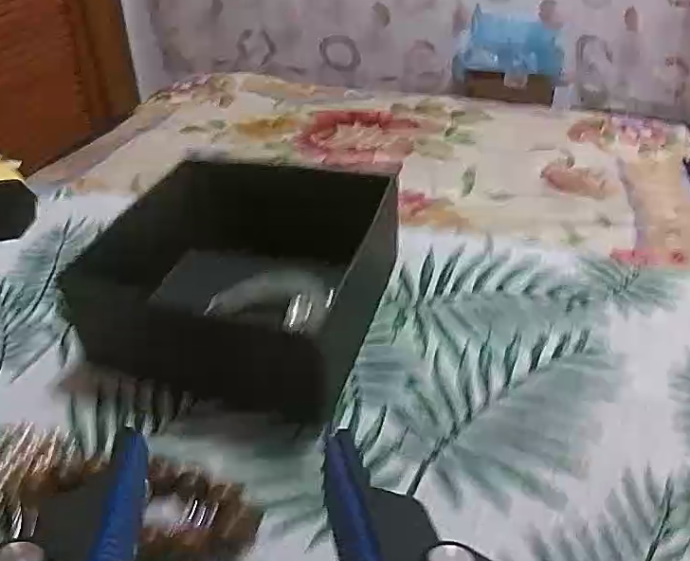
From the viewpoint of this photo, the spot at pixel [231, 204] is 0.33 m away.
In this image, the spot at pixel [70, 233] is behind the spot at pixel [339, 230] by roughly 0.06 m.
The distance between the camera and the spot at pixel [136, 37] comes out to 2.16 m.
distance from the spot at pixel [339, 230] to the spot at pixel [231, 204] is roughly 0.07 m
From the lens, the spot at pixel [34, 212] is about 0.16 m away.
